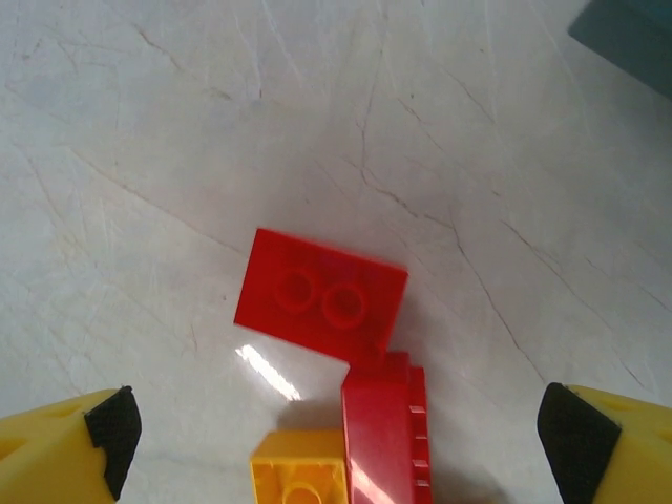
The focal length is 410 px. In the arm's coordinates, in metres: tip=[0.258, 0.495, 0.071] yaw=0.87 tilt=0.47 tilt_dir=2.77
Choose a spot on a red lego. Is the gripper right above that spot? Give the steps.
Red lego: at (326, 299)
Going straight down, the gripper lands at: (351, 374)
Offset right in the picture ≈ -0.008 m
Offset up in the picture ≈ 0.021 m
Picture right, in the arm's axes = (cos(yaw), sin(yaw)) = (cos(0.87), sin(0.87)) = (0.645, 0.764)
Picture up, in the arm's axes = (-sin(yaw), cos(yaw)) = (-0.764, 0.645)
Move = offset right * picture right + offset up * picture up = -0.008 * (0.645, 0.764) + 0.021 * (-0.764, 0.645) = (-0.021, 0.007) m
New position = tip + move = (0.258, 0.495) + (-0.021, 0.007) = (0.237, 0.502) m
Length of the move = sqrt((-0.021)^2 + 0.007^2) = 0.022 m
Lined up (within 0.02 m)? 0.022 >= 0.02, so no
